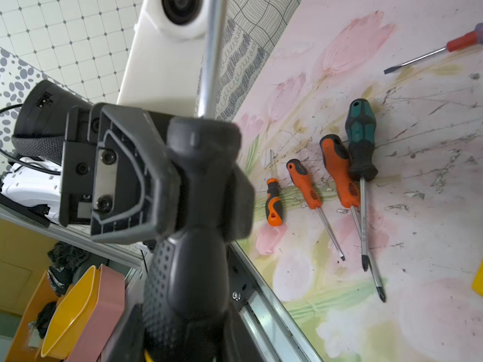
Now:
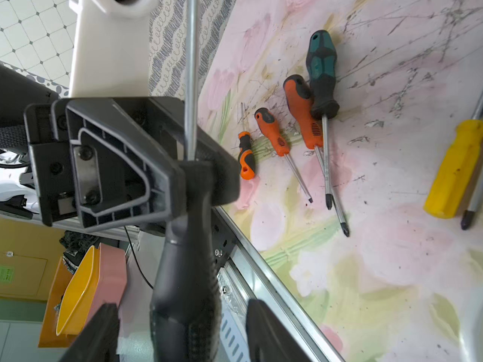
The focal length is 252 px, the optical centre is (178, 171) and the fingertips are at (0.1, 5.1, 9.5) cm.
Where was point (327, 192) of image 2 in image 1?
[363, 254]
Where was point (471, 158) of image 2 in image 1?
out of view
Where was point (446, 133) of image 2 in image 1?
out of view
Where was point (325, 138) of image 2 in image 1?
[363, 200]
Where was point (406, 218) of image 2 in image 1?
[448, 293]
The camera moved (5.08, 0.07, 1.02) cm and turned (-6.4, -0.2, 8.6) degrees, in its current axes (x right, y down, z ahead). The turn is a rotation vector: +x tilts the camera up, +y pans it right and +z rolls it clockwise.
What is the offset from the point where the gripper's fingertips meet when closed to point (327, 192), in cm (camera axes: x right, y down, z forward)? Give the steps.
Same point in image 1: (363, 254)
Lens distortion: small
Without the rotation = (363, 254) rotated by (6.4, 0.2, -8.6) degrees = (368, 196)
Disparity in x = 368 - 327 = 41 px
Pixels from centre = 368 - 178 = 190 px
Depth = (focal length * move right - pixels from centre * move ahead) / disparity = (252 * 5.08 - 190 * 1.02) / 41 = (1280.16 - 193.8) / 41 = 1086.36 / 41 = 26.5 cm
Right of the camera = (x - centre x) * depth / focal length = (327 - 178) * 26.5 / 252 = 15.7 cm
Down from the camera = (y - centre y) * depth / focal length = (192 - 171) * 26.5 / 252 = 2.2 cm
From the fingertips = (right, down, depth) - fingertips = (15.7, 2.2, 26.5) - (0.1, 5.1, 9.5) = (15.6, -2.9, 17.0) cm
Between the fingers? no
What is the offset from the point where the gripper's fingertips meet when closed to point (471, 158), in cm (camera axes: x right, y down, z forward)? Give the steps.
Same point in image 1: out of view, so can't triangulate
Estimated depth ≈ 17.6 cm
Right of the camera ≈ 20.6 cm
Down from the camera ≈ -0.8 cm
From the fingertips = (right, down, depth) - fingertips = (20.6, -0.8, 17.6) - (0.1, 5.1, 9.5) = (20.5, -5.9, 8.1) cm
Between the fingers? no
